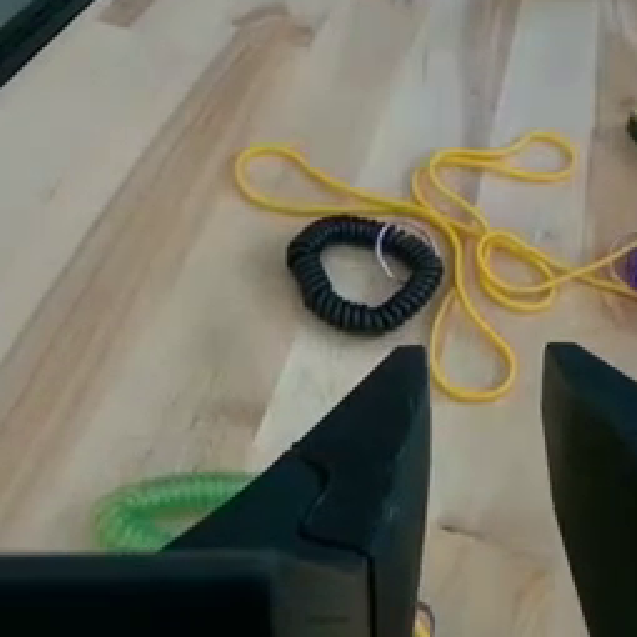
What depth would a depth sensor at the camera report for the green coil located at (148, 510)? About 20.3 cm.
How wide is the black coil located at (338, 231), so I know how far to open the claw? About 4.9 cm.
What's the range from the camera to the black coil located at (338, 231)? About 28.3 cm.
